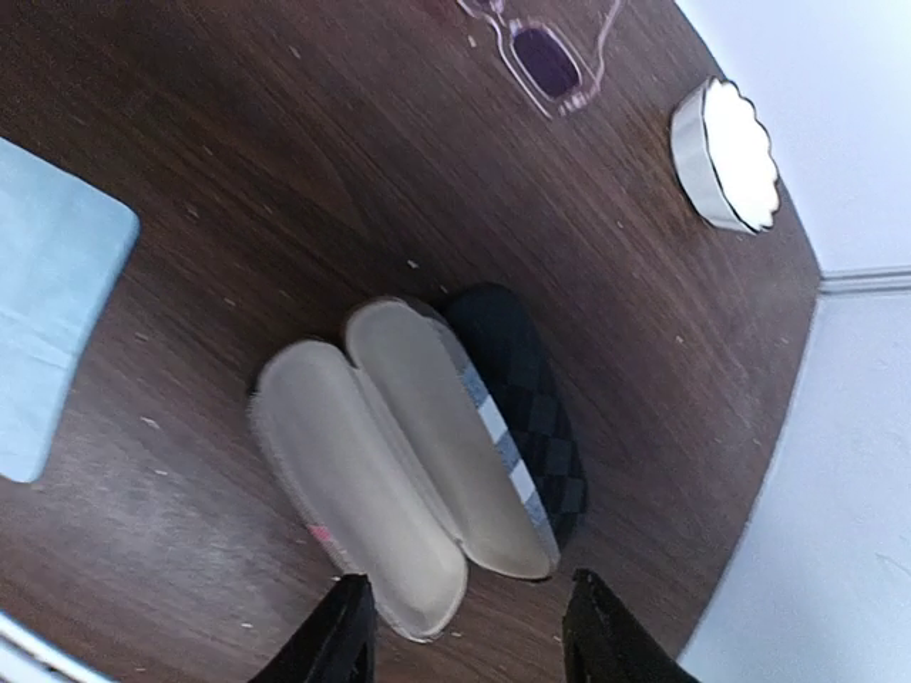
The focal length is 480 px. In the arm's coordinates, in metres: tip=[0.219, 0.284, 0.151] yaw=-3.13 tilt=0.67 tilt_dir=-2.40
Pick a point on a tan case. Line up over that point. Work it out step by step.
Tan case: at (377, 444)
Where the gripper would land: (320, 467)
Gap right in the picture ~ 0.029 m
Gap up in the picture ~ 0.008 m
Picture right, in the arm's axes = (cos(yaw), sin(yaw)) = (cos(-3.13), sin(-3.13)) = (-1.000, -0.012)
Picture up, in the arm's axes = (-sin(yaw), cos(yaw)) = (0.012, -1.000)
Move = gap right * picture right + gap up * picture up = 0.029 * (-1.000, -0.012) + 0.008 * (0.012, -1.000) = (-0.029, -0.008) m
New position = tip + move = (0.219, 0.284) + (-0.029, -0.008) = (0.190, 0.276) m
Distance to move = sqrt((-0.029)**2 + (-0.008)**2) = 0.030 m
Already lined up (within 0.02 m)? 0.030 >= 0.02, so no
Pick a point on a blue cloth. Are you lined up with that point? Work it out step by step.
Blue cloth: at (67, 235)
Where the gripper would land: (320, 467)
Gap right in the picture ~ -0.117 m
Gap up in the picture ~ 0.105 m
Picture right, in the arm's axes = (cos(yaw), sin(yaw)) = (cos(-3.13), sin(-3.13)) = (-1.000, -0.012)
Picture up, in the arm's axes = (-sin(yaw), cos(yaw)) = (0.012, -1.000)
Move = gap right * picture right + gap up * picture up = -0.117 * (-1.000, -0.012) + 0.105 * (0.012, -1.000) = (0.118, -0.104) m
New position = tip + move = (0.219, 0.284) + (0.118, -0.104) = (0.337, 0.180) m
Distance to move = sqrt(0.118**2 + (-0.104)**2) = 0.157 m
Lined up (within 0.02 m)? 0.157 >= 0.02, so no
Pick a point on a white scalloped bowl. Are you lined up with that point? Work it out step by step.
White scalloped bowl: at (726, 167)
Where the gripper would land: (320, 467)
Gap right in the picture ~ 0.364 m
Gap up in the picture ~ 0.215 m
Picture right, in the arm's axes = (cos(yaw), sin(yaw)) = (cos(-3.13), sin(-3.13)) = (-1.000, -0.012)
Picture up, in the arm's axes = (-sin(yaw), cos(yaw)) = (0.012, -1.000)
Move = gap right * picture right + gap up * picture up = 0.364 * (-1.000, -0.012) + 0.215 * (0.012, -1.000) = (-0.361, -0.219) m
New position = tip + move = (0.219, 0.284) + (-0.361, -0.219) = (-0.142, 0.065) m
Distance to move = sqrt((-0.361)**2 + (-0.219)**2) = 0.422 m
Lined up (within 0.02 m)? 0.422 >= 0.02, so no
